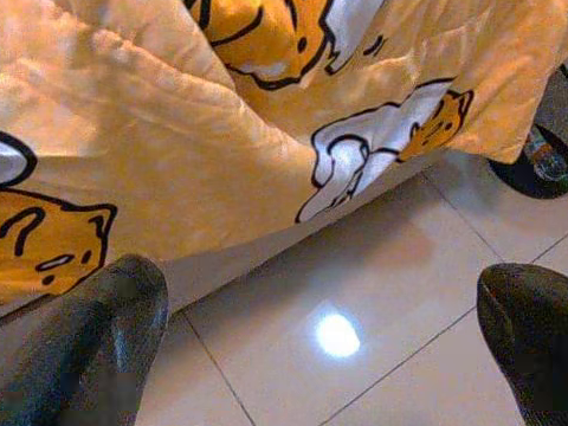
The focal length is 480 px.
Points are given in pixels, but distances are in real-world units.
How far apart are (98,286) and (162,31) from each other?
0.232m

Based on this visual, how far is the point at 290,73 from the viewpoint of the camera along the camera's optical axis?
1.218 ft

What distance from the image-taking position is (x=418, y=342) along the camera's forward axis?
0.789 metres

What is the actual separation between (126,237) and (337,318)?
18.74 inches

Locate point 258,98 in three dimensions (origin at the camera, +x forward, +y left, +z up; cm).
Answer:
(38.3, 2.0, 8.9)

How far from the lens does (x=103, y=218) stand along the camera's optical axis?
14.11 inches

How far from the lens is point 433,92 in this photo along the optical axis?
546mm

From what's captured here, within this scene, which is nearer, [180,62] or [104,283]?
[104,283]

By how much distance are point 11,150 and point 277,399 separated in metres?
0.557

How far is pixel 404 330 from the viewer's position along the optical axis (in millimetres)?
794

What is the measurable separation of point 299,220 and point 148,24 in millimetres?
296

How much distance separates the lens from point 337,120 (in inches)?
18.23

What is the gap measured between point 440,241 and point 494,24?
1.436ft

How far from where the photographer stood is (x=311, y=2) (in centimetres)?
34.1

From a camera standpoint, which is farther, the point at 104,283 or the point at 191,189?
the point at 191,189

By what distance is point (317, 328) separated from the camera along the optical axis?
2.531ft

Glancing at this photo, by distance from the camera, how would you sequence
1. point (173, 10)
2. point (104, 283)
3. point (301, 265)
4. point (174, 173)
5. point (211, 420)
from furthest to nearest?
point (301, 265), point (211, 420), point (174, 173), point (173, 10), point (104, 283)

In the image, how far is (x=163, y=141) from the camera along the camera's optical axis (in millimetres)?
330

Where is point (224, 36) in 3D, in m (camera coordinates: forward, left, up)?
(0.306, 0.037, 0.110)

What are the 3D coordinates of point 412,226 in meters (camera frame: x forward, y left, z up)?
(0.879, -0.236, -0.026)

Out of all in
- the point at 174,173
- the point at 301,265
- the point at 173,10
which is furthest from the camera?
the point at 301,265

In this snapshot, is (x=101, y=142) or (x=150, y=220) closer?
(x=101, y=142)

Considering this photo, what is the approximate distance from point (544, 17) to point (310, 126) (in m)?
0.316
